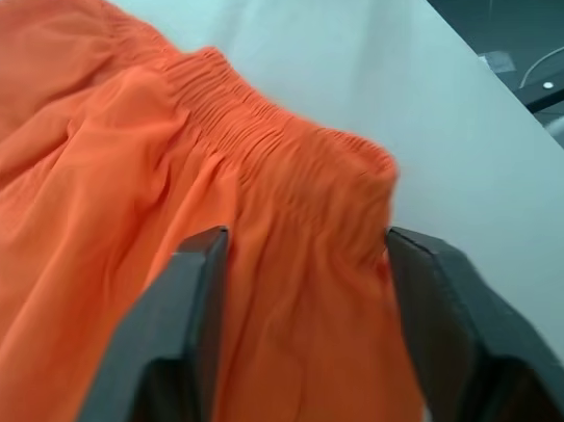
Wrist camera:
1. From the camera's point of view, which is nearer: the surface at (301, 175) or the surface at (35, 44)?
the surface at (301, 175)
2. In this picture, how far from the camera is the gathered elastic waistband located at (267, 126)?
125 mm
3. Looking at this photo, what's the depth of the surface at (244, 364)?
97 mm
4. How far is it from the gathered elastic waistband located at (267, 126) over to the surface at (35, 44)?
117 mm
